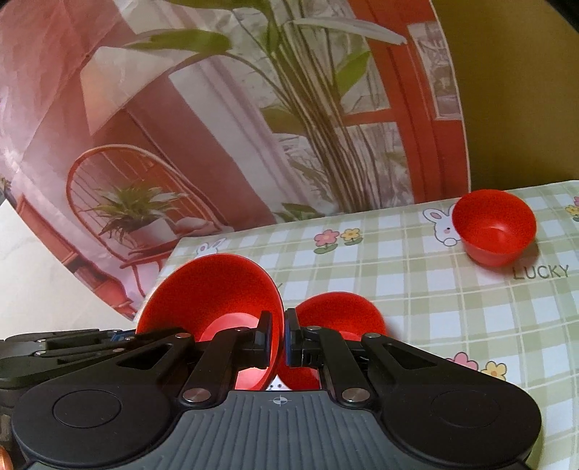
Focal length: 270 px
Operator: what depth is the small red bowl at pixel (493, 227) at
Measure in mm.
Robot: Close to 277 millimeters.
Operator: How far from the camera would you say pixel (200, 38) is in mm?
Robot: The camera is 280 millimeters from pixel (200, 38).
Operator: Estimate the distance between the camera and pixel (94, 135). Measure in mm.
Robot: Roughly 414 millimeters.
Operator: Please tell me the depth of pixel (258, 357) as seen from the camera. Measure in mm.
Robot: It's about 93 millimeters away.
Operator: how far away is pixel (396, 105) from the camera in this shot
Measure in mm.
Robot: Somewhere near 313 millimeters.
Operator: How far would I have to move to get from the small red bowl at pixel (493, 227) to pixel (94, 135) in a straight line in mm?
Robot: It's about 701 millimeters.
Operator: Find the distance between pixel (244, 252) and pixel (396, 105). Measure in mm.
Robot: roughly 361 millimeters
Operator: Is pixel (244, 252) nearer to the camera than pixel (309, 293), or the other way round?
Robot: Pixel (309, 293) is closer.
